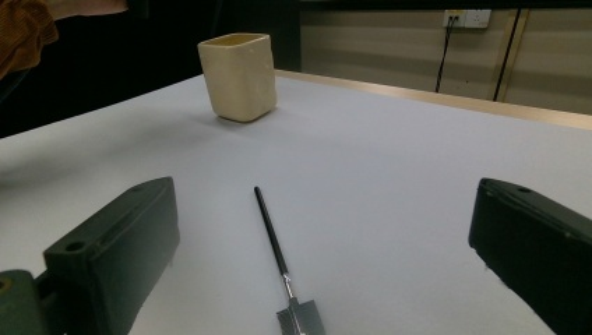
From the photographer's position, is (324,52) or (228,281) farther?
(324,52)

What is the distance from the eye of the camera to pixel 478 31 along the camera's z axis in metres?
1.236

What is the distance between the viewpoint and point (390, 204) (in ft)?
0.885

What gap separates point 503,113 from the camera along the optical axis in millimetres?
436

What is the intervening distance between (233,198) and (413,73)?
141.4 centimetres

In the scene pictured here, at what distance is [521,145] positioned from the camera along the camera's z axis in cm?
32.8

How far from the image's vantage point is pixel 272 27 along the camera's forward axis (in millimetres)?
1342

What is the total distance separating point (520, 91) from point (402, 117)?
1185 millimetres

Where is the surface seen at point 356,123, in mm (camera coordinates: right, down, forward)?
(83, -59, 412)

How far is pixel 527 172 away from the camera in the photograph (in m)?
0.288

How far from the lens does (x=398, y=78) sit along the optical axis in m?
1.520

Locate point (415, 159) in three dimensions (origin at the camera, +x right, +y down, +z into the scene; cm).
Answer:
(12.9, -0.8, 32.5)

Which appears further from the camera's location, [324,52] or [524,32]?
[324,52]

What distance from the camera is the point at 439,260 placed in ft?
0.705

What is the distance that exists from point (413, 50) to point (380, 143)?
125.4 cm

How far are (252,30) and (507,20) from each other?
100.3cm

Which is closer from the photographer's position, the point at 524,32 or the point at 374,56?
the point at 524,32

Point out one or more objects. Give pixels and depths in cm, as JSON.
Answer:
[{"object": "cup", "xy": [238, 76], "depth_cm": 40.2}, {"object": "thin brush", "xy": [274, 236], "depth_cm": 24.4}]
